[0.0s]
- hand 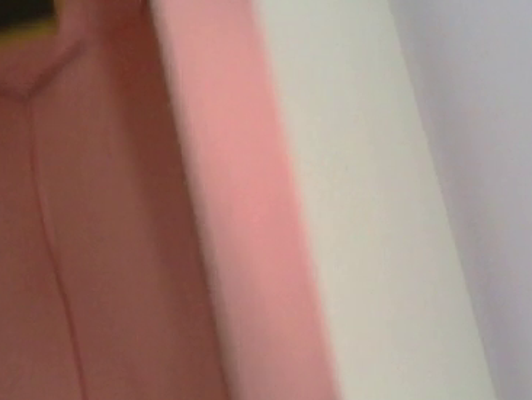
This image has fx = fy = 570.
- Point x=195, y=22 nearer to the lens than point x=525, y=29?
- yes
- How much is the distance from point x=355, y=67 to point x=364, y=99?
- distance from point x=355, y=67 to point x=364, y=99 is roughly 2.5 centimetres
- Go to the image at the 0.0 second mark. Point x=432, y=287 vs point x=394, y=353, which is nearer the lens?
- Of point x=432, y=287 and point x=394, y=353, the camera is closer to point x=394, y=353.
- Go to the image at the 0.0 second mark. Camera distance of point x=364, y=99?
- From the lens, point x=364, y=99 is about 44.4 centimetres away.
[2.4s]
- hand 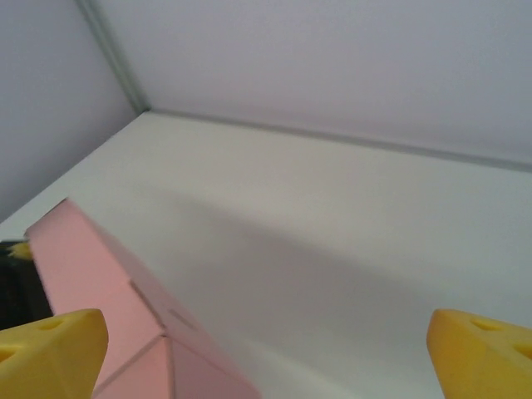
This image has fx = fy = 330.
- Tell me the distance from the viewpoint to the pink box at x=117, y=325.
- The camera sees the pink box at x=117, y=325 at a depth of 15.5 centimetres.
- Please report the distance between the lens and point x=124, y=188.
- From where the picture was taken, point x=124, y=188 is about 62.4 centimetres away.
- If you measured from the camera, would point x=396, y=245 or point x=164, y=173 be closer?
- Comparing how far point x=396, y=245 and point x=164, y=173 are from the camera, the nearer is point x=396, y=245.
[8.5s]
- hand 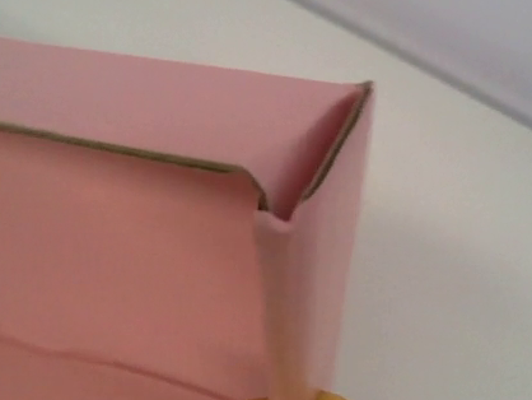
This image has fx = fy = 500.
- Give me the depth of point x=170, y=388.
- The distance from the camera to point x=170, y=388 is 20.1 centimetres.
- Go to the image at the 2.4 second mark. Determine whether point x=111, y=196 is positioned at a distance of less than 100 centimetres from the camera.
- yes
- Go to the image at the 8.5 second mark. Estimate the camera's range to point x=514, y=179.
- The range from the camera to point x=514, y=179 is 38.1 centimetres.
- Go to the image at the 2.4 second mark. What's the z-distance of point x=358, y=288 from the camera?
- The z-distance from the camera to point x=358, y=288 is 38.2 centimetres.
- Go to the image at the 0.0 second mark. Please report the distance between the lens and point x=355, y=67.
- The scene depth at point x=355, y=67 is 44.2 centimetres.
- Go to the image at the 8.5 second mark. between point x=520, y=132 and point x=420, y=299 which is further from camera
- Comparing point x=520, y=132 with point x=420, y=299, the object at greater depth is point x=520, y=132.
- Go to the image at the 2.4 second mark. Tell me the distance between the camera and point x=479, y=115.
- The depth of point x=479, y=115 is 47.5 centimetres.
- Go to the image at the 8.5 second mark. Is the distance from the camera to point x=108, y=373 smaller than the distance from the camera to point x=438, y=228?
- yes
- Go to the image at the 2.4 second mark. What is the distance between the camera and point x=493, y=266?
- The z-distance from the camera to point x=493, y=266 is 36.5 centimetres.
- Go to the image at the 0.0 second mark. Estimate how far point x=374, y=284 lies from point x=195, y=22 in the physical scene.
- Point x=374, y=284 lies at a distance from point x=195, y=22 of about 31.2 centimetres.
